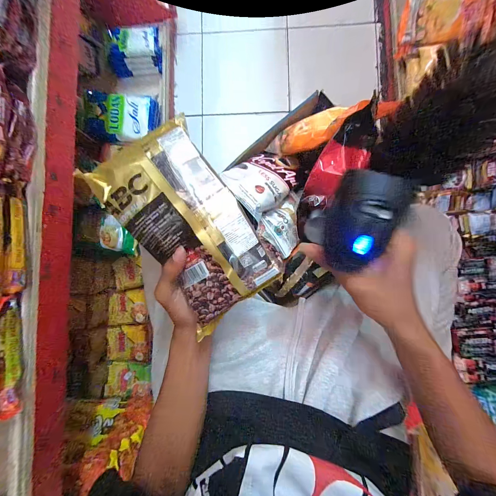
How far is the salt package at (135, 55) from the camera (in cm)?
72.8
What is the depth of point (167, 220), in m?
0.223
